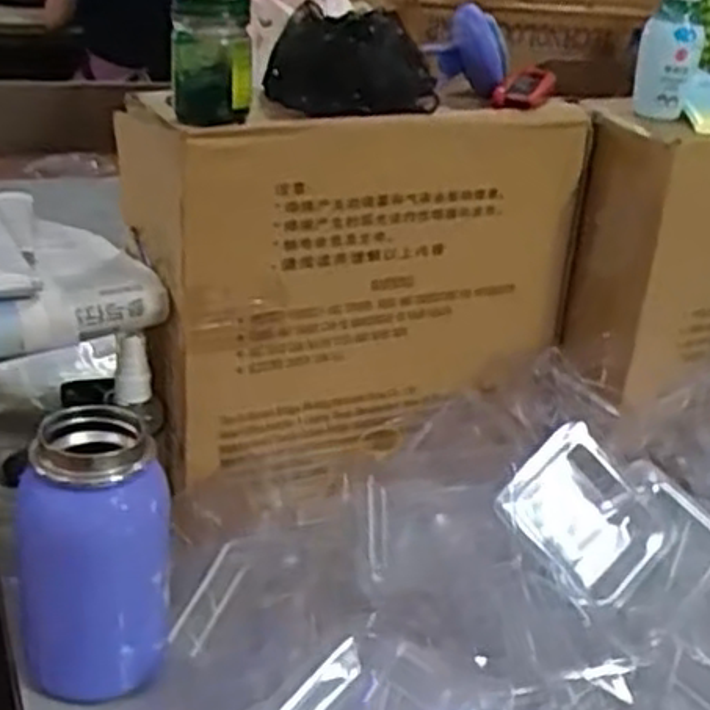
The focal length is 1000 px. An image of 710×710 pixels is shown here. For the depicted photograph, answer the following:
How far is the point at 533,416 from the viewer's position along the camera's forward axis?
2.191 ft

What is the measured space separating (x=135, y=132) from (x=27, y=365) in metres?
0.264

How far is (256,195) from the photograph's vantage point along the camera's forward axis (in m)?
0.572

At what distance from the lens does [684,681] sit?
1.715 feet

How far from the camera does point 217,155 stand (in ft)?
1.817

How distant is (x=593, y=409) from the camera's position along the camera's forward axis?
0.666 meters

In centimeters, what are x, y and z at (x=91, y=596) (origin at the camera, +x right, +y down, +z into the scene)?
(-13.4, 12.3, 50.7)

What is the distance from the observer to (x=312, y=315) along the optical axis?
2.056ft

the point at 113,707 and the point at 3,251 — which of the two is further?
the point at 3,251

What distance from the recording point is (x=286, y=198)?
57.9 centimetres

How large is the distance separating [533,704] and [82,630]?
0.238 meters

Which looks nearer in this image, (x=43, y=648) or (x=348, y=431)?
(x=43, y=648)

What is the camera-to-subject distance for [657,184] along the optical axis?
63.8cm

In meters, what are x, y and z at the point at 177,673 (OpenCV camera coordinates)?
(-0.096, 0.172, 0.538)

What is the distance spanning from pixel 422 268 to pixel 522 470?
158mm

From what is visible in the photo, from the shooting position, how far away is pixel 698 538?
565mm

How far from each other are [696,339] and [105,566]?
1.418 feet

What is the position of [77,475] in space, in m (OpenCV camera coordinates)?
(-0.130, 0.057, 0.468)

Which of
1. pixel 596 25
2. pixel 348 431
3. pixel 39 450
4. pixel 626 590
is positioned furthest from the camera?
pixel 596 25

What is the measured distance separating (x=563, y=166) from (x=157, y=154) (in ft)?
0.881

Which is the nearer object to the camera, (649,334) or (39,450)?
(39,450)

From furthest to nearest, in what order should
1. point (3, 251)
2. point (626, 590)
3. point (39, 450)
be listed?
point (3, 251), point (626, 590), point (39, 450)

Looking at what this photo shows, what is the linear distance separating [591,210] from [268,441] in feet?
0.894
